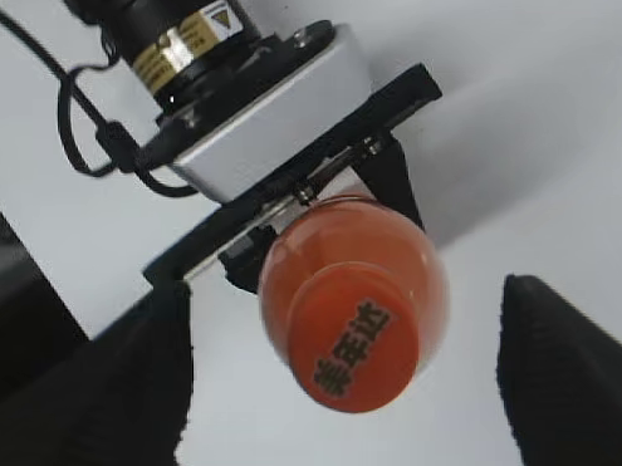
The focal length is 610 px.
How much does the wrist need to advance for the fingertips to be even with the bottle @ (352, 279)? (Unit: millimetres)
21 millimetres
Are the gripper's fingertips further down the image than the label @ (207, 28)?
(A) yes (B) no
A
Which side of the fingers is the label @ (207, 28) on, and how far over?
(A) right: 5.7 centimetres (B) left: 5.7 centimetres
B
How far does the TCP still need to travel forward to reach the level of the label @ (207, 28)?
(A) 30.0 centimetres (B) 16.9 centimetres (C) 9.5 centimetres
B
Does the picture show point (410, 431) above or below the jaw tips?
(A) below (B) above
A
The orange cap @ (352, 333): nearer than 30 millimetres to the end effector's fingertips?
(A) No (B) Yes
B
